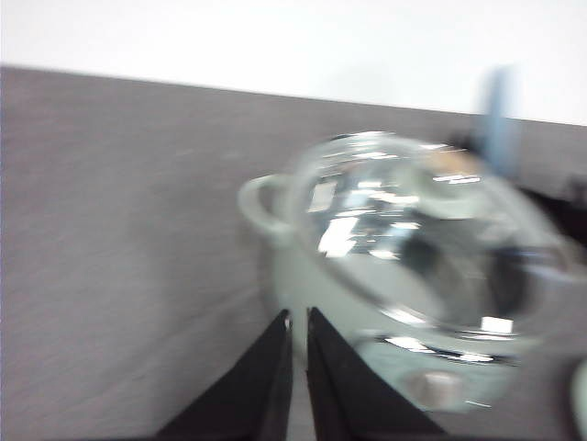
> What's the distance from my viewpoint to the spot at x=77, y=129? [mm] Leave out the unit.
584
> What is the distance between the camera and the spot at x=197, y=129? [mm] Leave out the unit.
644
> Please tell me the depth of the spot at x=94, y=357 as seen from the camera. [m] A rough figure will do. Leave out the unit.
0.36
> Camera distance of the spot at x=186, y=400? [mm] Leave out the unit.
348
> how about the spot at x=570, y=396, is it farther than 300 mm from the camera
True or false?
True.
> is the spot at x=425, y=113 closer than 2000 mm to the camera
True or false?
True.
